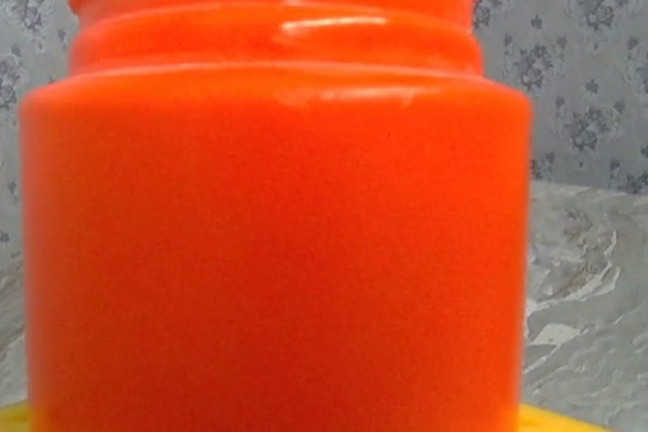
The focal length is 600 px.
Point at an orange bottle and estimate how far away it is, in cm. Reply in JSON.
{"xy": [276, 155], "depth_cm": 4.7}
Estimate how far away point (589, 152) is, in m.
0.639
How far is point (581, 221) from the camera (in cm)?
54.0
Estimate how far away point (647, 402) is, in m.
0.363
